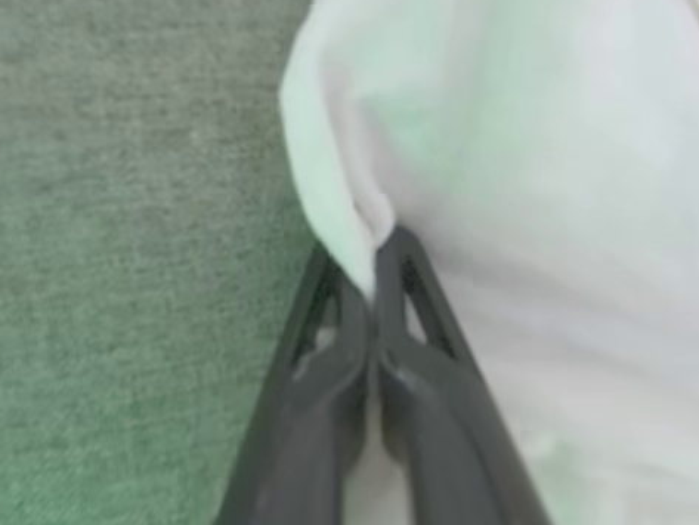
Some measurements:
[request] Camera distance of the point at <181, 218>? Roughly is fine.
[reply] 97 mm
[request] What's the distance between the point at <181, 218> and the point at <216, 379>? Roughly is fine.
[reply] 23 mm
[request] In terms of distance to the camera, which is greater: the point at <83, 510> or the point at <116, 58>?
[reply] the point at <83, 510>
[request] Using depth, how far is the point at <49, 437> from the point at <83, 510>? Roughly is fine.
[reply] 12 mm
